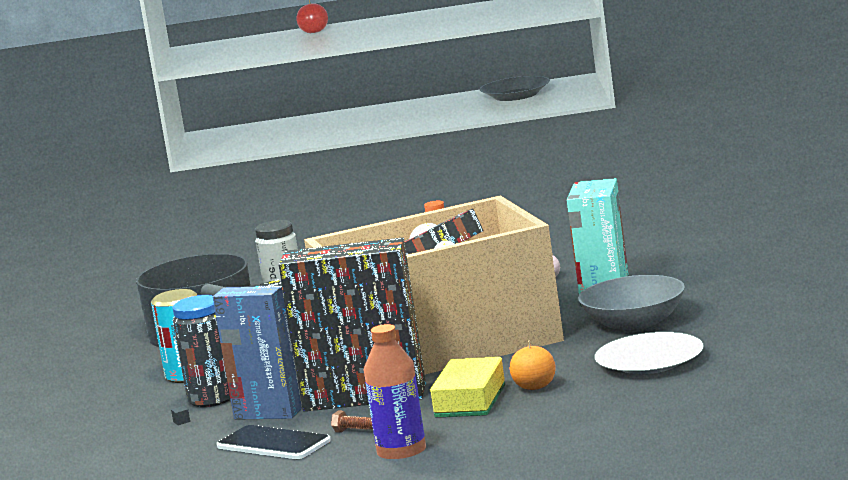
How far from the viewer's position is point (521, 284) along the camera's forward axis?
10.522 ft

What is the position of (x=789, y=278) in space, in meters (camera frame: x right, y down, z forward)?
(0.532, 0.056, 3.369)

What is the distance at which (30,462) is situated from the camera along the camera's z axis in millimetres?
3080

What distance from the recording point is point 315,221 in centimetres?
404.8

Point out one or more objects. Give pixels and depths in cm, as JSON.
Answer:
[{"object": "block", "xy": [180, 415], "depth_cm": 313.5}, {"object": "jar", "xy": [200, 351], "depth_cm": 316.2}]

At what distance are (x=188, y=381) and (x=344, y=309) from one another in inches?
10.51

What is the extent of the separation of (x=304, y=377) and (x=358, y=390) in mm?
74

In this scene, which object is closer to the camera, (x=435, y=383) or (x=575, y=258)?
(x=435, y=383)

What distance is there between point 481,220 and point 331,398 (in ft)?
1.356

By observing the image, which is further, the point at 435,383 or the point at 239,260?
the point at 239,260

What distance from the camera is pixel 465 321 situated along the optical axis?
319.4 cm

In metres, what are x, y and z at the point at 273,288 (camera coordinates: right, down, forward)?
(-0.200, 0.064, 3.074)

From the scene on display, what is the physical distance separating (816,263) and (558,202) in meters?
0.637

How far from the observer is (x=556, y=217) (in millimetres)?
3854

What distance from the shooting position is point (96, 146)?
487.8 centimetres

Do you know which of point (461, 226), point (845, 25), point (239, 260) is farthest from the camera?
point (845, 25)

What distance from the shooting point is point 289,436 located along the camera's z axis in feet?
9.877

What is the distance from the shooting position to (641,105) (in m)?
4.533
